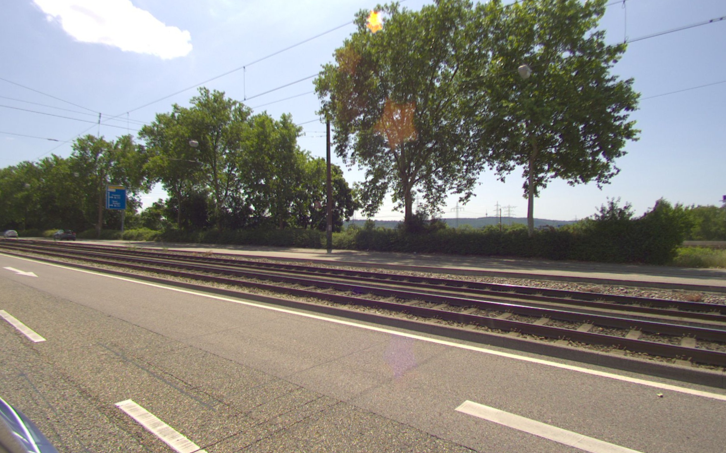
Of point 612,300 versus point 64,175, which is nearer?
point 612,300

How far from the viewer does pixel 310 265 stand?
17.6m

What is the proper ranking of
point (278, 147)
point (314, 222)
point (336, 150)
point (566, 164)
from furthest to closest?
point (314, 222) → point (278, 147) → point (336, 150) → point (566, 164)

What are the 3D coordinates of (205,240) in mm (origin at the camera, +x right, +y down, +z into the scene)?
(-17469, 1548, 45145)

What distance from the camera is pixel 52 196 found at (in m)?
75.2

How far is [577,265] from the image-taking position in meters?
20.1

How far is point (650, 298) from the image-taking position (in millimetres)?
9112

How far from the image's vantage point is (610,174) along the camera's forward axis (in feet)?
81.8

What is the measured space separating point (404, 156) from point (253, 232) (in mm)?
20435

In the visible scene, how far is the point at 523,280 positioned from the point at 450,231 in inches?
677

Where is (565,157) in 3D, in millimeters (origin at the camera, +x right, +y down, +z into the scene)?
(12132, -4030, 25102)

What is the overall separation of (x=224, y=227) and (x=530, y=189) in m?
30.9

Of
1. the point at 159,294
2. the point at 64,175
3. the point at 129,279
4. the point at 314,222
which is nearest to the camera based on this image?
the point at 159,294

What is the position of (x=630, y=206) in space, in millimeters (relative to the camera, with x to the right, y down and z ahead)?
(14267, -1020, 22479)

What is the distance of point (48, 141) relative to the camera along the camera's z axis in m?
19.1

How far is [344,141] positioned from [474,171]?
10441 mm

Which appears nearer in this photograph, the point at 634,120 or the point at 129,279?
the point at 129,279

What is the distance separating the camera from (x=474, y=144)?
1151 inches

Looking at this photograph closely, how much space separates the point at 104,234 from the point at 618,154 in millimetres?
69252

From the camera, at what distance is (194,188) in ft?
163

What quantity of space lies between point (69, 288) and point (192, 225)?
144 feet

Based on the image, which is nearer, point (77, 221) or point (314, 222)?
point (314, 222)

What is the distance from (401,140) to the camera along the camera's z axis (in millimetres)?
31716
